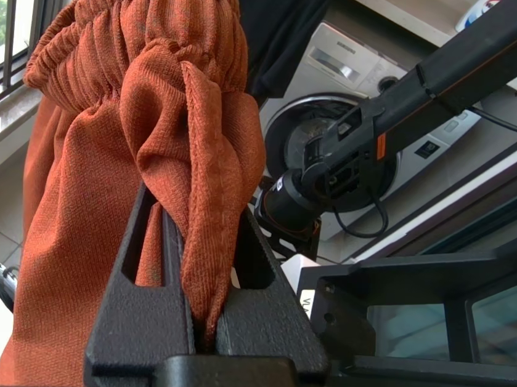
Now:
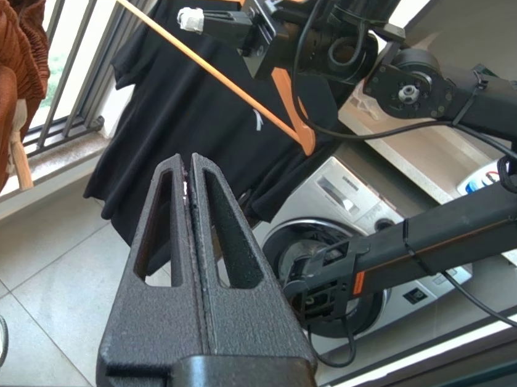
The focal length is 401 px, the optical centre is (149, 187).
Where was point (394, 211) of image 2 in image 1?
[395, 67]
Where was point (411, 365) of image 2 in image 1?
[428, 219]
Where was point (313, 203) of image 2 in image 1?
[308, 80]
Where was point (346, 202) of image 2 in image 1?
[344, 69]
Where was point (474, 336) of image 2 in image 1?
[487, 177]
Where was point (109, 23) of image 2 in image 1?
out of view
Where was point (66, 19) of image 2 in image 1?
out of view
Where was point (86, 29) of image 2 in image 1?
out of view
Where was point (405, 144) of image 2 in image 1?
out of view
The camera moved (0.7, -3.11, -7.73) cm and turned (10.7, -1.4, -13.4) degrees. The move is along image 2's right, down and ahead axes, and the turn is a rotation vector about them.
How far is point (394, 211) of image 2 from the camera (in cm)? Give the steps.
In image 1: (395, 67)
Lens distortion: small
With the camera's turn undone = (395, 67) rotated by (-10.7, 1.4, 13.4) degrees = (415, 203)
Disparity in x = 415 - 394 = 21 px
Pixels from centre = 415 - 149 = 266 px
Depth = (focal length × move right - pixels from centre × move ahead) / disparity = (401 × 0.7 - 266 × (-7.73)) / 21 = (280.7 - (-2056.18)) / 21 = 2336.88 / 21 = 111.3 cm
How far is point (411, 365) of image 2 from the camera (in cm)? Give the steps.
In image 1: (428, 219)
Lens distortion: small
With the camera's turn undone = (428, 219) rotated by (-10.7, 1.4, 13.4) degrees = (432, 368)
Disparity in x = 432 - 411 = 21 px
Pixels from centre = 432 - 149 = 283 px
Depth = (focal length × move right - pixels from centre × move ahead) / disparity = (401 × 0.7 - 283 × (-7.73)) / 21 = (280.7 - (-2187.59)) / 21 = 2468.29 / 21 = 117.5 cm
